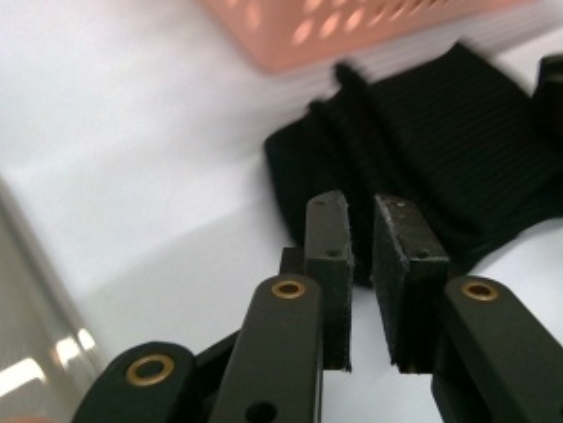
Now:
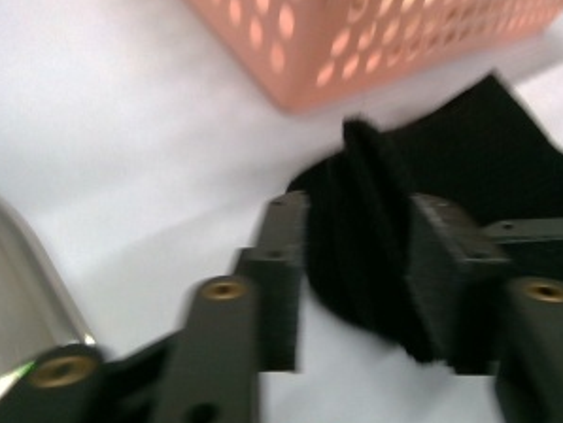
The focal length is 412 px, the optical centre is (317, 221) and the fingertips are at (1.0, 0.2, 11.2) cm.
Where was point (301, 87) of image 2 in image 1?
[278, 46]
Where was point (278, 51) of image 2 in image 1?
[255, 9]
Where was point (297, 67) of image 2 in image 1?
[273, 24]
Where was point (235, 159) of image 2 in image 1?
[213, 117]
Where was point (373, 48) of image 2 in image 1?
[351, 5]
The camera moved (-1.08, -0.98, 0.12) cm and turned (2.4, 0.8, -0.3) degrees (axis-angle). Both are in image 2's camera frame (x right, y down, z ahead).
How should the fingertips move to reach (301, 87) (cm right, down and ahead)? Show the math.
In image 1: (278, 46)
Lens distortion: small
Without the rotation = (278, 46) rotated by (-2.4, -0.8, 0.3) degrees = (274, 66)
Parallax in x = 274 - 301 = -27 px
Pixels from centre = 274 - 317 = -43 px
Depth = (focal length · move right - pixels from centre · move ahead) / parallax = (412 · (-1.08) - (-43) · 0.12) / (-27) = (-444.96 - (-5.16)) / (-27) = -439.8 / (-27) = 16.3 cm
Right of the camera = (x - centre x) · depth / focal length = (301 - 317) · 16.3 / 412 = -0.6 cm
Down from the camera = (y - centre y) · depth / focal length = (87 - 221) · 16.3 / 412 = -5.3 cm
From the fingertips = (right, down, depth) - fingertips = (-0.6, -5.3, 16.3) - (1.0, 0.2, 11.2) = (-1.6, -5.5, 5.1) cm
Between the fingers? no
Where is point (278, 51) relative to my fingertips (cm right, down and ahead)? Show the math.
In image 1: (255, 9)
Lens distortion: small
Without the rotation = (255, 9) rotated by (-2.4, -0.8, 0.3) degrees = (251, 30)
Parallax in x = 251 - 278 = -27 px
Pixels from centre = 251 - 317 = -66 px
Depth = (focal length · move right - pixels from centre · move ahead) / parallax = (412 · (-1.08) - (-66) · 0.12) / (-27) = (-444.96 - (-7.92)) / (-27) = -437.04 / (-27) = 16.2 cm
Right of the camera = (x - centre x) · depth / focal length = (278 - 317) · 16.2 / 412 = -1.5 cm
Down from the camera = (y - centre y) · depth / focal length = (51 - 221) · 16.2 / 412 = -6.7 cm
From the fingertips = (right, down, depth) - fingertips = (-1.5, -6.7, 16.2) - (1.0, 0.2, 11.2) = (-2.5, -6.9, 5.0) cm
Between the fingers? no
